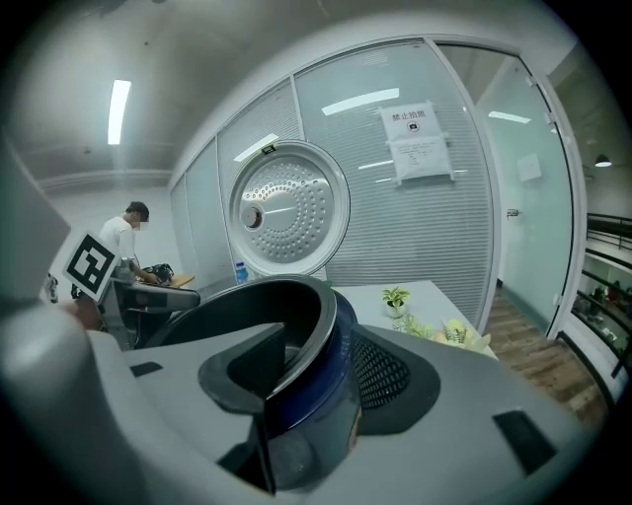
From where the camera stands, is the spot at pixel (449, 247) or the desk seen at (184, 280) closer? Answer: Should be the spot at pixel (449, 247).
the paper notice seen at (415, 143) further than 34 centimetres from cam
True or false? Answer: true
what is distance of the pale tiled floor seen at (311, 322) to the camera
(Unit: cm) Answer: This image doesn't seem to have a pale tiled floor in it.
